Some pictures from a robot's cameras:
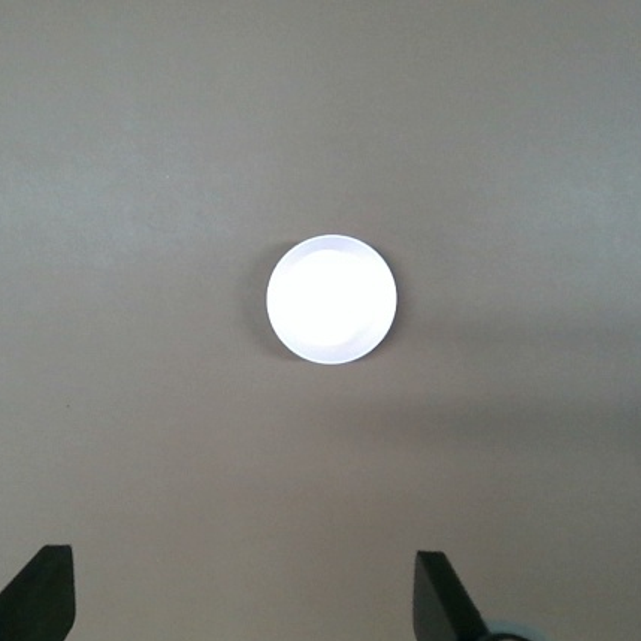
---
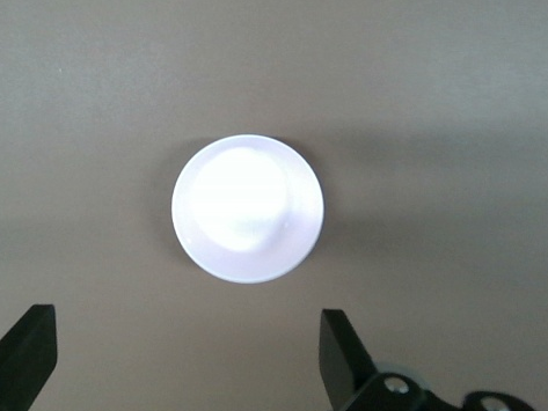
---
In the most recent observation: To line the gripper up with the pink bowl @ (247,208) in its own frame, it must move 0.004m up.
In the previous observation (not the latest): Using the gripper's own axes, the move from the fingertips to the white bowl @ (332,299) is 0.060m to the right, 0.090m up and 0.413m forward.
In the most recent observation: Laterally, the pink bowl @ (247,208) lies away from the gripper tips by 0.036m to the right.
